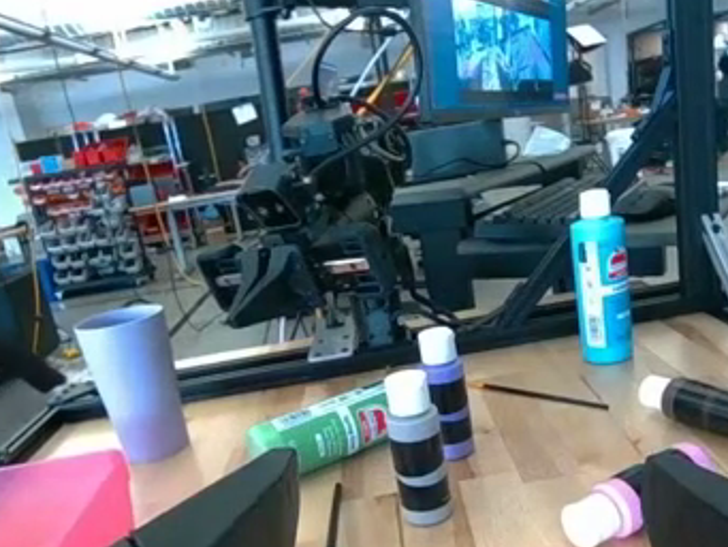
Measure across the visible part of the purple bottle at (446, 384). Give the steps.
Actual size ≈ 10.1 cm
Edges: (432, 327), (464, 455)
Size in the image = sqrt((464 - 432)^2 + (455 - 327)^2) = 132 px
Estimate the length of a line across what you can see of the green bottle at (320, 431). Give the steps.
Actual size ≈ 4.5 cm
Edges: (312, 407), (332, 463)
Size in the image = sqrt((332 - 312)^2 + (463 - 407)^2) = 59 px
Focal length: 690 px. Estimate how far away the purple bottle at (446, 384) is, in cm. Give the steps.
Distance = focal length * actual size / size in the image = 690 * 10.1 / 132 = 52.8 cm
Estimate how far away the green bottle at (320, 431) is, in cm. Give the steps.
Distance = focal length * actual size / size in the image = 690 * 4.5 / 59 = 52.6 cm
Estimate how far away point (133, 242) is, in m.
4.167
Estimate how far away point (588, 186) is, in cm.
100.3
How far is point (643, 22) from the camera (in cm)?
368.0
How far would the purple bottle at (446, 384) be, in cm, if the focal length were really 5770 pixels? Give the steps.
Distance = focal length * actual size / size in the image = 5770 * 10.1 / 132 = 441.5 cm
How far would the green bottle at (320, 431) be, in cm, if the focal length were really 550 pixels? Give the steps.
Distance = focal length * actual size / size in the image = 550 * 4.5 / 59 = 41.9 cm
